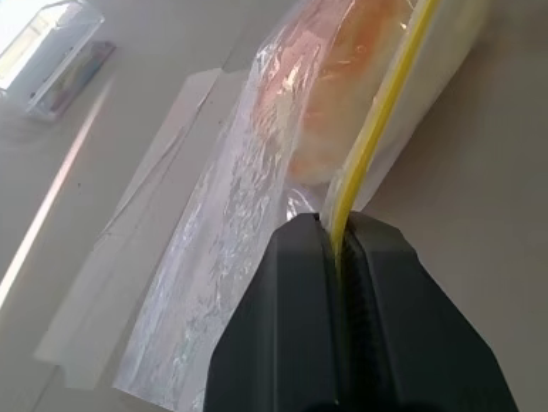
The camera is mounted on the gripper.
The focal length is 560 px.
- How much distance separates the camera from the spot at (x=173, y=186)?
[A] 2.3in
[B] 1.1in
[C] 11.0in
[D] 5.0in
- C
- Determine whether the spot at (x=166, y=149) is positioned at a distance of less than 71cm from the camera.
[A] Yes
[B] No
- A
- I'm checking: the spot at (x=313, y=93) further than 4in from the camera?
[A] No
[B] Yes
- B
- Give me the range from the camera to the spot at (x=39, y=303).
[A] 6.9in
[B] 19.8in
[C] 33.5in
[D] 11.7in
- D
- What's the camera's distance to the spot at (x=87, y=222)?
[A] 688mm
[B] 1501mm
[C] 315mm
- C
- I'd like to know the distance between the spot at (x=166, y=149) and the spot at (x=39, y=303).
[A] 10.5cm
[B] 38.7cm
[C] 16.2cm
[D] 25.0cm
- A
